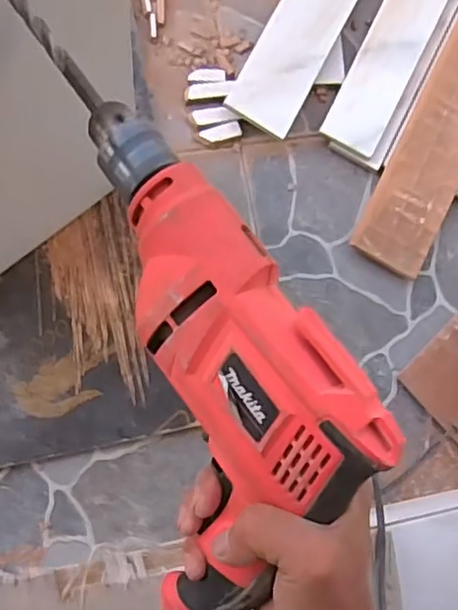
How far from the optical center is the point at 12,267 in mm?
608

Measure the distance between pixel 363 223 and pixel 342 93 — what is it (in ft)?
0.46

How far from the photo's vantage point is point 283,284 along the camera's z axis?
66.3 centimetres

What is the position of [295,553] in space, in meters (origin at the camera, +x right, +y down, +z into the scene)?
(0.029, 0.108, 0.255)

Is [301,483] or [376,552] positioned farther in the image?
[376,552]

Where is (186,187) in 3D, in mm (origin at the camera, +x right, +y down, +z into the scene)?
(-19, -50, 288)

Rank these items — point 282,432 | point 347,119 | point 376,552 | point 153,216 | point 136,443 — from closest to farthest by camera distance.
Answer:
1. point 282,432
2. point 153,216
3. point 376,552
4. point 136,443
5. point 347,119

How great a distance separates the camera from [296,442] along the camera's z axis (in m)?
0.26

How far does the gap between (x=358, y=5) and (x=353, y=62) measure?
6.7 cm

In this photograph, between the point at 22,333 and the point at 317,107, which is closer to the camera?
the point at 22,333

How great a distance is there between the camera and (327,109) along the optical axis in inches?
27.44

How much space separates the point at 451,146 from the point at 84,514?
1.785 feet

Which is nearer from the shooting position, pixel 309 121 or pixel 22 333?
pixel 22 333

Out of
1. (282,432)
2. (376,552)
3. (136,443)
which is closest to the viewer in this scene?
(282,432)

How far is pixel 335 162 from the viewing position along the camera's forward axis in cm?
69.7

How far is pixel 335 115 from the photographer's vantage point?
0.69 m

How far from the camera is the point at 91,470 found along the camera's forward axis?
0.59 meters

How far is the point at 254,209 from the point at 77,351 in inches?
9.22

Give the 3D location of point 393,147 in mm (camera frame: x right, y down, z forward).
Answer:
(175, -162, 701)

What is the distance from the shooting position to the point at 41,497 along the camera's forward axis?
57.0 cm

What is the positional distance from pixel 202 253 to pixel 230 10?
1.709ft

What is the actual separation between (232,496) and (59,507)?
0.34 m

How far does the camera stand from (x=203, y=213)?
0.921ft
